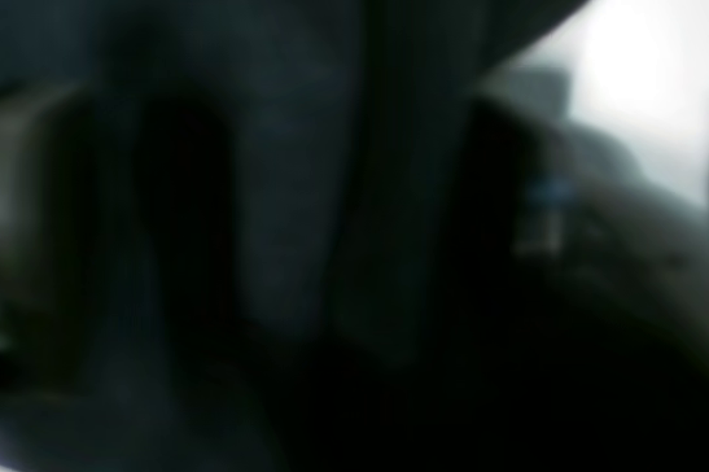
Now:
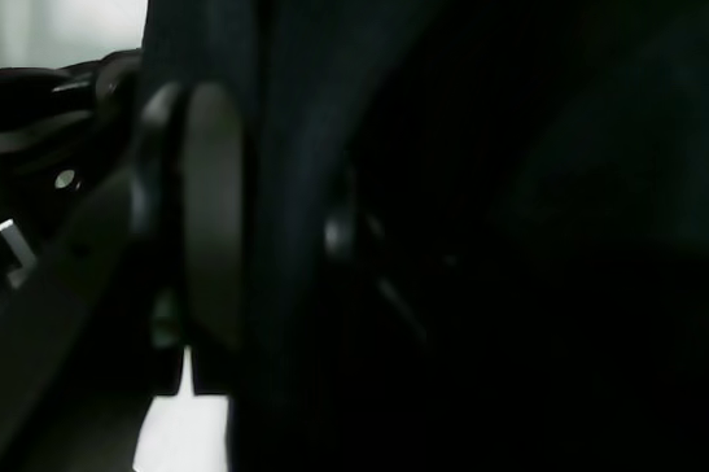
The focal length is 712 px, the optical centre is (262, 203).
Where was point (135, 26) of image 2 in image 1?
out of view
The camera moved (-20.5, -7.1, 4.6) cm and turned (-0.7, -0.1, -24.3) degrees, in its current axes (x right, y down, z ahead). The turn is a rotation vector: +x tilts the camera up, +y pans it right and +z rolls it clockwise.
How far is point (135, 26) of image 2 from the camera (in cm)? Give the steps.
Same point in image 1: out of view, so can't triangulate
Depth ≈ 31.1 cm
